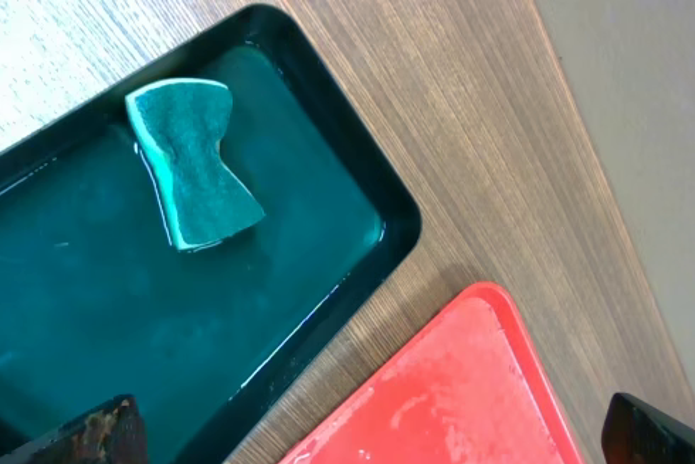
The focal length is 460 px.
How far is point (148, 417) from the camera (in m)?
0.266
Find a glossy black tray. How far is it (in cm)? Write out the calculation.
Position in the image: (77, 317)
Edges: (54, 122), (242, 438)
Span in the image = √((242 - 54)² + (438 - 122)²) = 368 px
Physical span ≈ 20.1 cm
Distance from the camera = focal length × physical span / span in the image = 460 × 20.1 / 368 = 25.1 cm
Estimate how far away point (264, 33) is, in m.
0.296
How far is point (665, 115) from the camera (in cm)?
45.4
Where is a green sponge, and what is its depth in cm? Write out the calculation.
Position in the image: (180, 107)
Edges: (171, 80), (223, 239)
Span in the image = √((223 - 171)² + (239 - 80)²) = 167 px
Physical span ≈ 8.8 cm
Distance from the camera = focal length × physical span / span in the image = 460 × 8.8 / 167 = 24.2 cm
